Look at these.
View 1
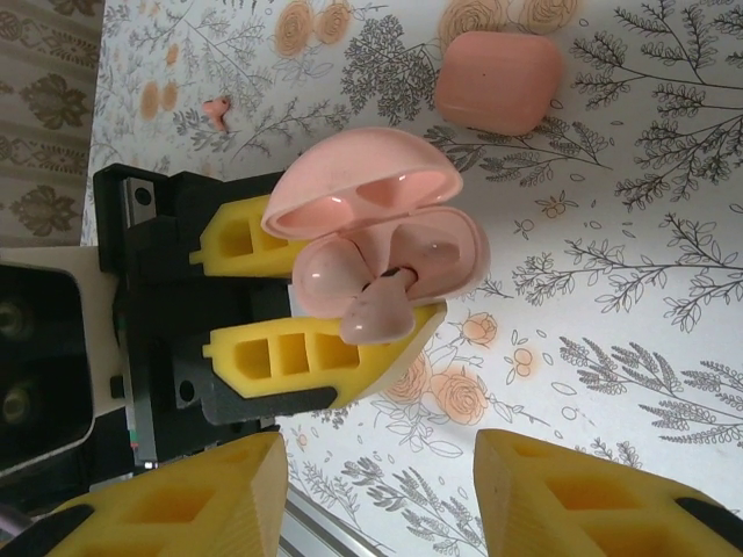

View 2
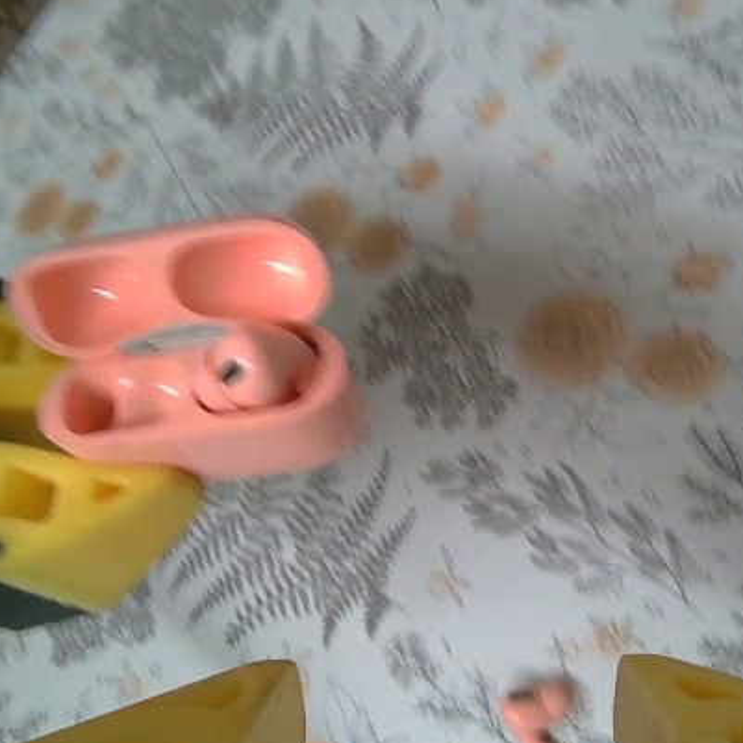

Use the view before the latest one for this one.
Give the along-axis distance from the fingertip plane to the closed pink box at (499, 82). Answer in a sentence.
The axial distance from the jaws to the closed pink box at (499, 82) is 15.8 centimeters.
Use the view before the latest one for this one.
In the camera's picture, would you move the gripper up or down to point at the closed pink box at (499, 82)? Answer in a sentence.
For the fingers to point right at the closed pink box at (499, 82), the wrist-cam view says move up.
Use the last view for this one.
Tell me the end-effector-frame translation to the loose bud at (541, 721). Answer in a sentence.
My fingers reach the loose bud at (541, 721) once I move 2.9 centimeters to the right, 11.7 centimeters down and 9.9 centimeters forward.
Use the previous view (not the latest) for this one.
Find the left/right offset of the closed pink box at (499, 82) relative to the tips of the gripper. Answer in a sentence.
Centering the tool tip on the closed pink box at (499, 82) calls for a sideways translation of 5.8 centimeters to the right.
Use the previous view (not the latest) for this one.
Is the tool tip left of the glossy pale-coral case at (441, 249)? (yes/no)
Yes
